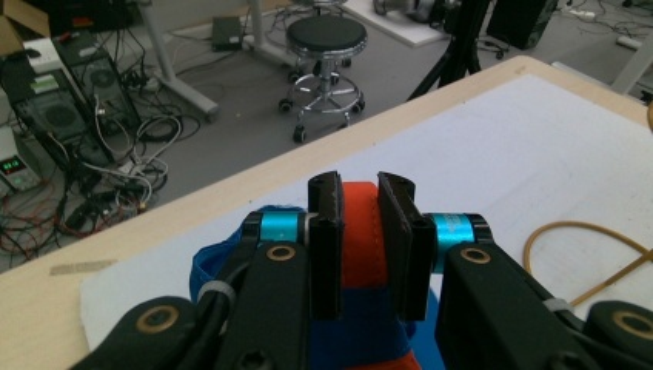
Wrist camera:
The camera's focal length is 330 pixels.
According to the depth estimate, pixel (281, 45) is 2.01 meters from the camera.
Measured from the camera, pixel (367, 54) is 2.05 meters away.
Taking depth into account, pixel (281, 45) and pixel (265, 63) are 0.18 meters apart.
